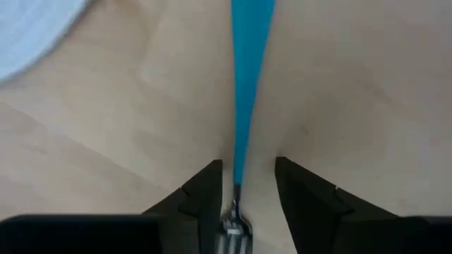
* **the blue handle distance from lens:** 8.5cm
